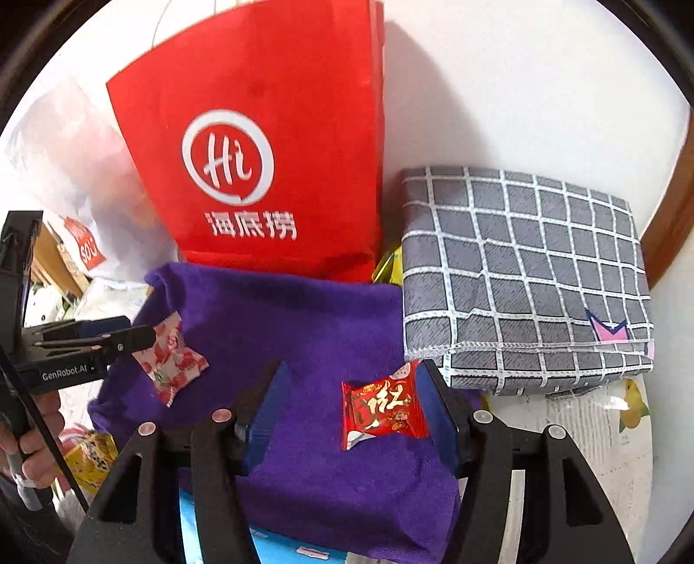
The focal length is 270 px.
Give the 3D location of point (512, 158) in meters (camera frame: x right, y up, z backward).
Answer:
(0.183, 0.156, -0.237)

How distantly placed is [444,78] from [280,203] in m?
0.20

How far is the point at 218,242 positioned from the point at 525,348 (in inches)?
11.61

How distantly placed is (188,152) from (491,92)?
0.28 m

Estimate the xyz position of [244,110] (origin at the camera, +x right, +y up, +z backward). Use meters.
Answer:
(-0.071, 0.122, -0.135)

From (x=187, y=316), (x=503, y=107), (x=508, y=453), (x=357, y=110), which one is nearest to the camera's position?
(x=508, y=453)

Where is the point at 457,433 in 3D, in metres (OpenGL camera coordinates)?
(0.031, -0.040, -0.067)

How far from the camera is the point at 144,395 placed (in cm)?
20.1

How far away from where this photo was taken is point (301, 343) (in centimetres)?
24.0

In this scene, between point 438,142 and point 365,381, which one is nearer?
point 365,381

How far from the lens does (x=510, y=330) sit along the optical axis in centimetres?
18.4

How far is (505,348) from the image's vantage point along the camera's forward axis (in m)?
0.17

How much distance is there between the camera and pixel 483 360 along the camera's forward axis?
17.2 centimetres

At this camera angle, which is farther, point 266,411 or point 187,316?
point 187,316

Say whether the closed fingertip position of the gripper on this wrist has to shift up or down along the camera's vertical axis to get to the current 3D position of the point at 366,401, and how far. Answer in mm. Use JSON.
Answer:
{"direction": "down", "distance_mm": 39}

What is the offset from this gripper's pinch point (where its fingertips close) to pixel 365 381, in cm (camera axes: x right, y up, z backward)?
(1.0, -3.5, -8.8)

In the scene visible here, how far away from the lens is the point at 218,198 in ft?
0.65

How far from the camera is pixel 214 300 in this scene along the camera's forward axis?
0.27 metres

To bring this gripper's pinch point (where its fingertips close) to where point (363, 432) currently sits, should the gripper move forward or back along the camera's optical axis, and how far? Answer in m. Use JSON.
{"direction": "forward", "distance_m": 0.040}

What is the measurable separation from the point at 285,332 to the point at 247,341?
0.04 m

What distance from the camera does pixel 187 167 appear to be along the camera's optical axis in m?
0.17

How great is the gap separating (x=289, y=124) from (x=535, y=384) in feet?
0.83

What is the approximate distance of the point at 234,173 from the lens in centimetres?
17.6

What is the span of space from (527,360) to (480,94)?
25.2cm

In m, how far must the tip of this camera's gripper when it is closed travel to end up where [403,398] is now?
0.06

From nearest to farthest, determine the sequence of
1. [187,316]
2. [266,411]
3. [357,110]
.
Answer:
[266,411] → [357,110] → [187,316]

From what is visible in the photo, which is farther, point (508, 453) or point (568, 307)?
point (568, 307)
